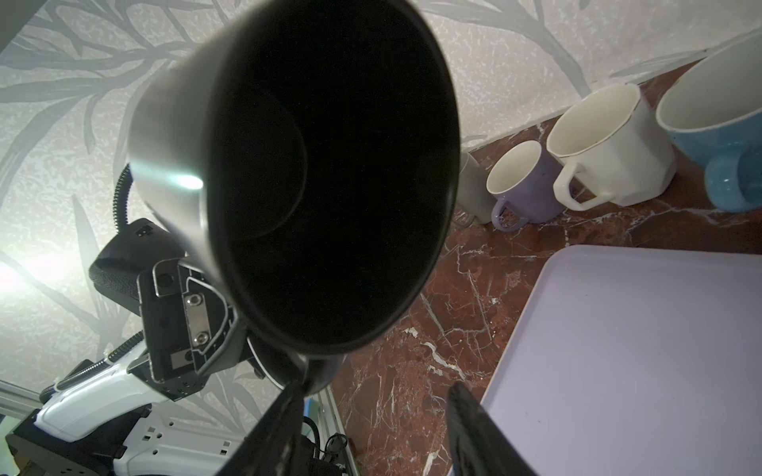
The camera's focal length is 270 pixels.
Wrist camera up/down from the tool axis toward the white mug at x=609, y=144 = up
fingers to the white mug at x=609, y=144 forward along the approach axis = 20.4cm
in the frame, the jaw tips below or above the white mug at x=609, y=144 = below
